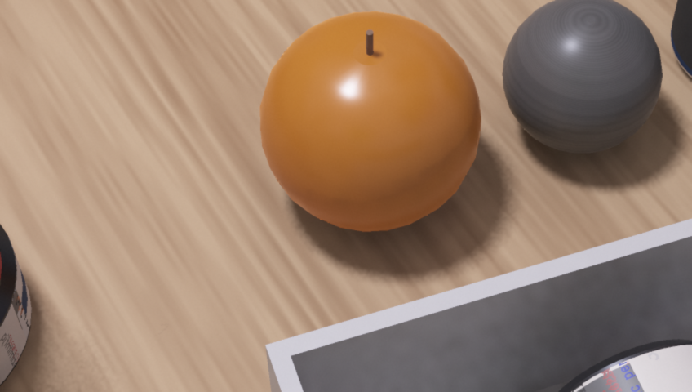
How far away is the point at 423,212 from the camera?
1.659 ft

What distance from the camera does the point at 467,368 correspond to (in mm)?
460

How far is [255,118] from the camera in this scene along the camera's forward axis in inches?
22.34

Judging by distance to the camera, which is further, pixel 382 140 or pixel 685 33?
pixel 685 33

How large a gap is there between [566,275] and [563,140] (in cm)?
10.3

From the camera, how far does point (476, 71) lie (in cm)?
58.0

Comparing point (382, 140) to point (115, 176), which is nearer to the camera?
point (382, 140)

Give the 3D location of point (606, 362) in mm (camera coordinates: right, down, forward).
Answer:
(78, 49, 425)

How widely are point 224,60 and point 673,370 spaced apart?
9.70 inches

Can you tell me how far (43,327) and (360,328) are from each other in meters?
0.144

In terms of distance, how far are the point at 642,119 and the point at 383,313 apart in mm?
154

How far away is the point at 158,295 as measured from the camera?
519mm

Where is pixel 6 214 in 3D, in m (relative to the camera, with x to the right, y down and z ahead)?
(-0.129, 0.007, 0.542)

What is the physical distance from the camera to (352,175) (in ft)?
1.588

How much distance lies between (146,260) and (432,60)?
130 mm

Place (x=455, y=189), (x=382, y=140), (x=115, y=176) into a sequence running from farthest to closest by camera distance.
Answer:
1. (x=115, y=176)
2. (x=455, y=189)
3. (x=382, y=140)

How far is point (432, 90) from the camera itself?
486 millimetres

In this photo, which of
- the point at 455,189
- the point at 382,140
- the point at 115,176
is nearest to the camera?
the point at 382,140

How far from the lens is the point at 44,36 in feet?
1.954

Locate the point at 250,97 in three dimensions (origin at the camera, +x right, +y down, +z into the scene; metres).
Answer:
(-0.038, -0.040, 0.574)

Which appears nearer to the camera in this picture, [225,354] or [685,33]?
[225,354]

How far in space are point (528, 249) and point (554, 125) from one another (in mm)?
47

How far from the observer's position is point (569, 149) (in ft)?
1.751
